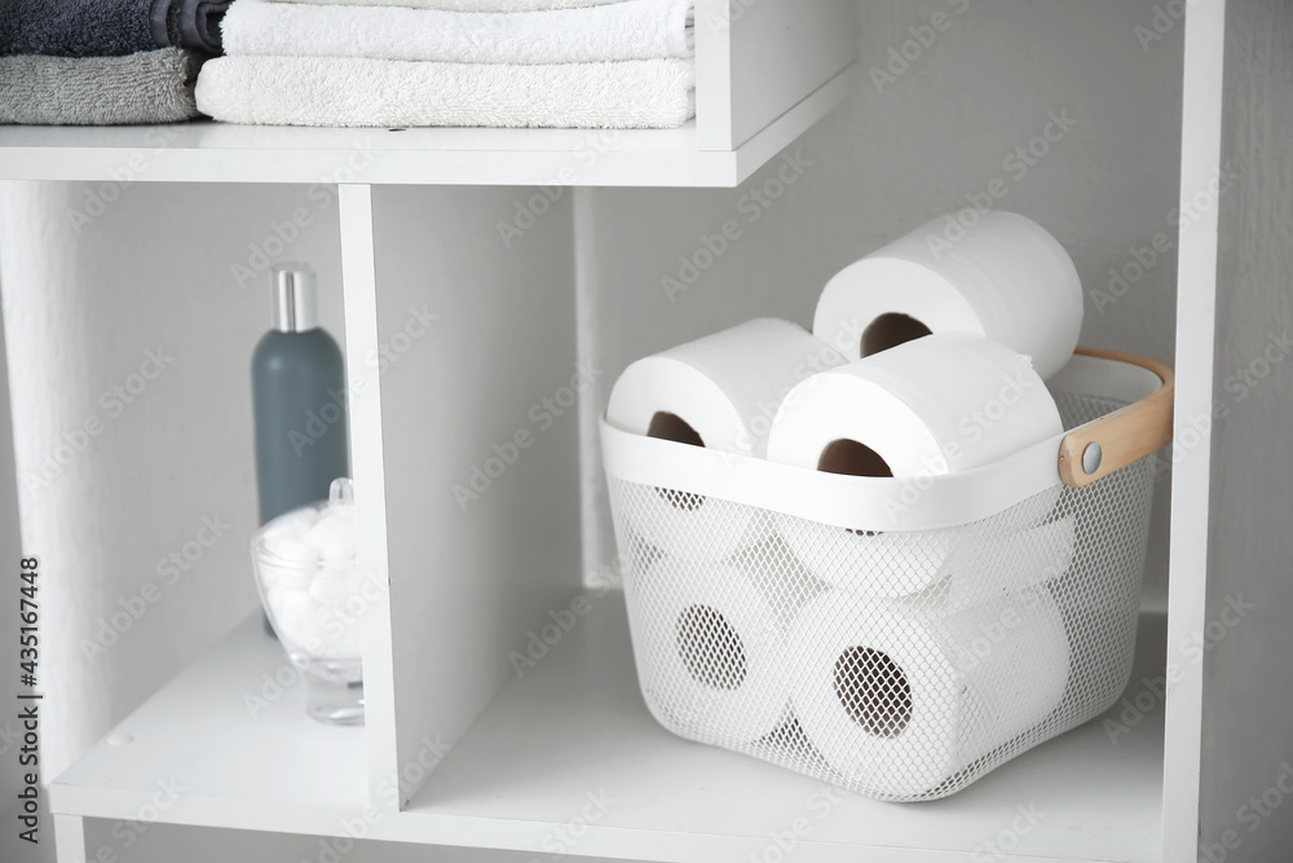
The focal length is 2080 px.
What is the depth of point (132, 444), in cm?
144.0
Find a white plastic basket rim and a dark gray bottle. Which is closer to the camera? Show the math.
White plastic basket rim: at (873, 491), depth ≈ 107.3 cm
Dark gray bottle: at (298, 401), depth ≈ 137.5 cm
Comparison: 107.3 < 137.5
Closer: white plastic basket rim
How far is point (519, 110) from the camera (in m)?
1.105
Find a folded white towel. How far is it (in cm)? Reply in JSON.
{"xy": [445, 92], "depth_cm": 110.9}
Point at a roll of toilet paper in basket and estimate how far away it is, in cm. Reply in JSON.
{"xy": [910, 444], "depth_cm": 107.8}
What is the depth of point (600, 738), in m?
1.257
